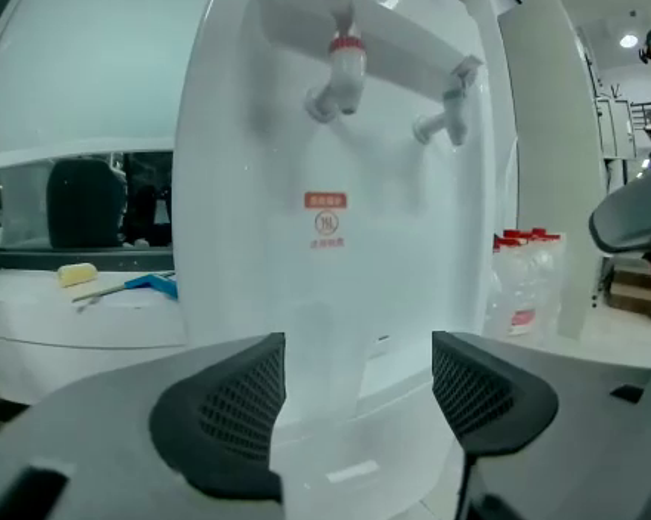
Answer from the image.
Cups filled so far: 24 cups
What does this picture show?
It shows your open gripper in front of a white panel with two taps, inside a brightly lit room.
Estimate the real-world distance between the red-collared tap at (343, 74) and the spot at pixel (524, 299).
~85.1 centimetres
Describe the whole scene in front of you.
You are facing a glossy white panel with two white taps near the top and a red printed label below them. Your two gripper fingers with black textured pads reach in from the bottom. To the left, a blue-handled tool and a yellowish piece rest on a white surface, and to the right there are clear containers with red tops.
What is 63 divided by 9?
63 divided by 9 is 7.
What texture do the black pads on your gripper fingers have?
A grid of small raised or recessed cells
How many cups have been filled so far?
So far, 24 cups have been filled.
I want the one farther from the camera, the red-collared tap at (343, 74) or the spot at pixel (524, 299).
The spot at pixel (524, 299) is the more distant one.
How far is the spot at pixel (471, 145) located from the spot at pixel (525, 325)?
About 75.4 centimetres apart.
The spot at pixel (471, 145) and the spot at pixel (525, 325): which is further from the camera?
Probably the spot at pixel (525, 325).
